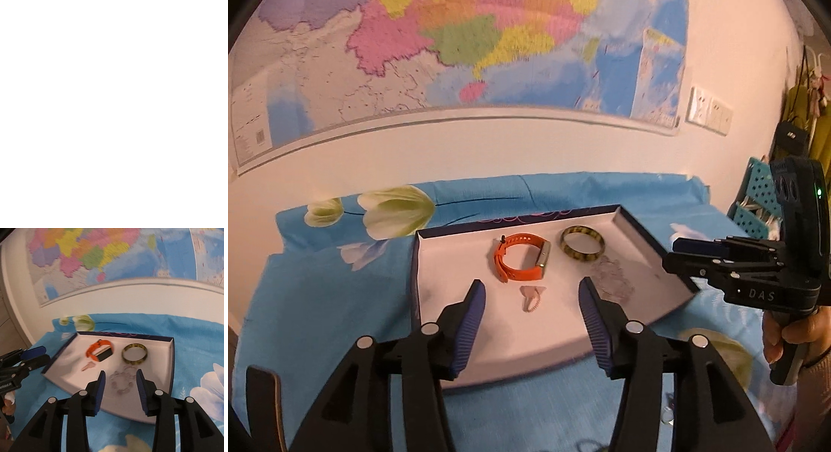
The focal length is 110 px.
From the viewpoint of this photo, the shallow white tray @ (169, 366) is 19.0 centimeters away.
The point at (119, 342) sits 28.4 centimeters from the camera.
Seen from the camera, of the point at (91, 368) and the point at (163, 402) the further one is the point at (91, 368).
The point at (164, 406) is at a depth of 5.5 centimeters.
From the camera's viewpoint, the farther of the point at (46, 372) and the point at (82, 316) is the point at (82, 316).
